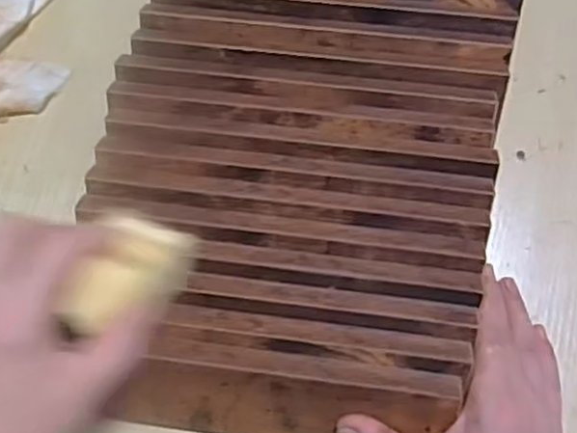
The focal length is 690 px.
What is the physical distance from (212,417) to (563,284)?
237 millimetres

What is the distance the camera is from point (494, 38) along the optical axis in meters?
0.44

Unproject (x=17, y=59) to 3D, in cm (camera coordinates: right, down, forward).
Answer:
(-20.2, -11.9, 50.6)

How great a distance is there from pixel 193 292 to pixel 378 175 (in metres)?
0.13

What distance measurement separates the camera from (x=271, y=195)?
1.377ft

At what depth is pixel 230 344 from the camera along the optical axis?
39.9 cm

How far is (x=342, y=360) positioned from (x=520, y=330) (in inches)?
4.77

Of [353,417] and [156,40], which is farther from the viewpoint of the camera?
[156,40]

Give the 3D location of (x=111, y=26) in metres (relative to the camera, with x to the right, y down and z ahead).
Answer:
(-0.137, -0.148, 0.520)

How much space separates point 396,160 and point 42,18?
0.966ft

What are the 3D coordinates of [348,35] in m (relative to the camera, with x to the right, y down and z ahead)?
(0.039, -0.120, 0.439)

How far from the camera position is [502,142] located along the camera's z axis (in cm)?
48.2

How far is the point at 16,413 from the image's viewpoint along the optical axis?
0.31m

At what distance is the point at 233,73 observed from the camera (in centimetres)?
44.3

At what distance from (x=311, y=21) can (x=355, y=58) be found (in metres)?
0.04

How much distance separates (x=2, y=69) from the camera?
0.50m

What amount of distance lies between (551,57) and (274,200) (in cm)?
23.7

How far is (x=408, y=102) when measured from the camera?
0.43 meters

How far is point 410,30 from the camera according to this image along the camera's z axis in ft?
1.45
